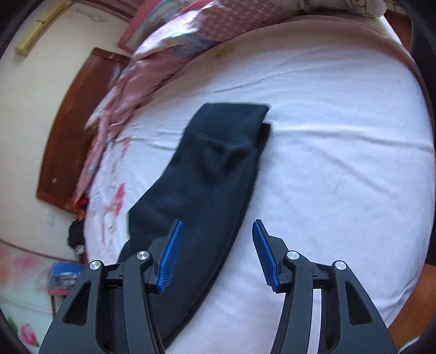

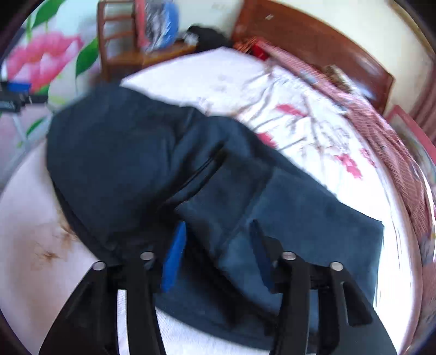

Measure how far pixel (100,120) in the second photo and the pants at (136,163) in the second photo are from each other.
about 0.106 meters
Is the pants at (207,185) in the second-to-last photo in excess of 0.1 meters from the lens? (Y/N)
Y
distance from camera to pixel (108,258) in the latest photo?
about 0.110 meters
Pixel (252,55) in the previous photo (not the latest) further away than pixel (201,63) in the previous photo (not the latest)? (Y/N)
N
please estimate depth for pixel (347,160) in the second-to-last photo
about 0.105 meters
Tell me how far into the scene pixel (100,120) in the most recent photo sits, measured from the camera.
about 0.180 meters
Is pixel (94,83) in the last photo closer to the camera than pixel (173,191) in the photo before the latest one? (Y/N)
N
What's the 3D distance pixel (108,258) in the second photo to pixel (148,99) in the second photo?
about 0.238 meters
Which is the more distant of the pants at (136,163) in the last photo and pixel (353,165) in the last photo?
pixel (353,165) in the last photo
